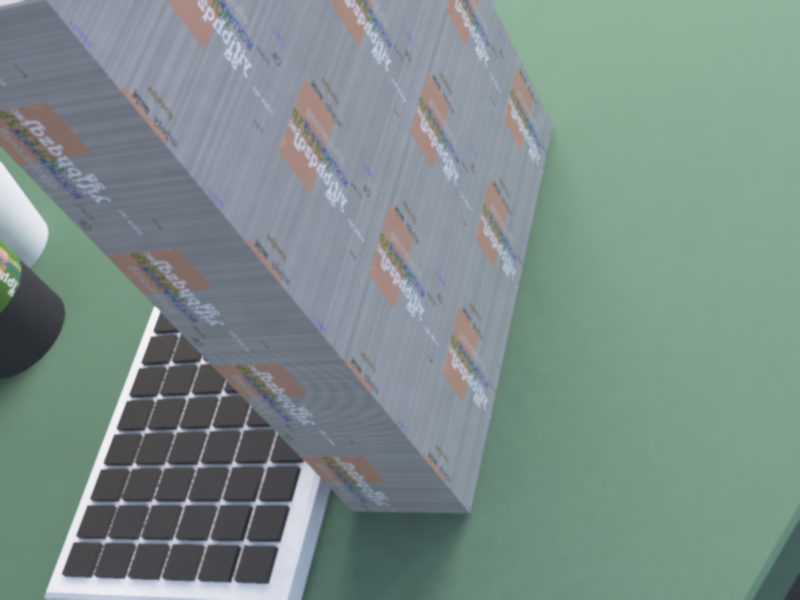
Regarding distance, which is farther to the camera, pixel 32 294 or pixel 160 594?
pixel 32 294

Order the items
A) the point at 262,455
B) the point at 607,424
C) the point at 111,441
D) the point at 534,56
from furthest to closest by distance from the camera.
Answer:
1. the point at 534,56
2. the point at 111,441
3. the point at 262,455
4. the point at 607,424

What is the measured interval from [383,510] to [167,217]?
0.660ft

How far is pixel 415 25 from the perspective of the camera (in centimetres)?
51.4

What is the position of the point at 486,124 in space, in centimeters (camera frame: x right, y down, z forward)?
(3.8, -7.8, 57.1)

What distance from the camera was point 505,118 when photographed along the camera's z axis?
0.591 meters

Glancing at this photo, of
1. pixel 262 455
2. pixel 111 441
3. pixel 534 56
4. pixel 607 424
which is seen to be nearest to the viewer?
pixel 607 424

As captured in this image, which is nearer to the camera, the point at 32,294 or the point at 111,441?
the point at 111,441

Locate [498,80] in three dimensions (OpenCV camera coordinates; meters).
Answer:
(0.045, -0.100, 0.586)

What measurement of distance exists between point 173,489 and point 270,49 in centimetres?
24.6

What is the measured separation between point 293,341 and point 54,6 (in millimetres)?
155

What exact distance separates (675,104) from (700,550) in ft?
0.768

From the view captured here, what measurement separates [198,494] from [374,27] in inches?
8.96

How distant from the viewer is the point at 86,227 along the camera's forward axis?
413mm

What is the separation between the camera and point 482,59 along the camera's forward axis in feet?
1.874

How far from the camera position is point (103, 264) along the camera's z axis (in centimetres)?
73.5

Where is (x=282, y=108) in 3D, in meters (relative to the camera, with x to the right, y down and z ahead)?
(-0.039, -0.063, 0.422)

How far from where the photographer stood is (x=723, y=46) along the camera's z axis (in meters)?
0.628

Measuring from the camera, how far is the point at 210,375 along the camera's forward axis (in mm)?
620

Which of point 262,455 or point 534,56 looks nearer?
point 262,455

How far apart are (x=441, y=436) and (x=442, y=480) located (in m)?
0.017

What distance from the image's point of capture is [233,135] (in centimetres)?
39.7

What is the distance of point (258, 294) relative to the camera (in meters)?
0.424
